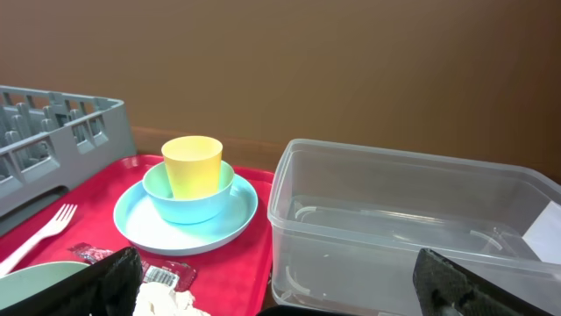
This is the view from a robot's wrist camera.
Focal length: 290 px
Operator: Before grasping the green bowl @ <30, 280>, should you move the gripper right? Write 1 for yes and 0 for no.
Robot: 0
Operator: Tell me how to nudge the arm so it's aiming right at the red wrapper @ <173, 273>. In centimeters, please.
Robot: 10.8 cm left and 15.9 cm down in the gripper's frame.
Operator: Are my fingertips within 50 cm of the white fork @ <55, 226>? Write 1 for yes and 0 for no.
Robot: 1
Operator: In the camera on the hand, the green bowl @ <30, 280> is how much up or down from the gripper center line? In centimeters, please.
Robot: The green bowl @ <30, 280> is 12.1 cm down.
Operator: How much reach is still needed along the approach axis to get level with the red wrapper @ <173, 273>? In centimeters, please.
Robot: 14.4 cm forward.
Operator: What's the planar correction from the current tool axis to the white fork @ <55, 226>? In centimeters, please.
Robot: In gripper coordinates, pointing the fingers straight at the white fork @ <55, 226> calls for a shift of 27.2 cm left and 14.8 cm down.
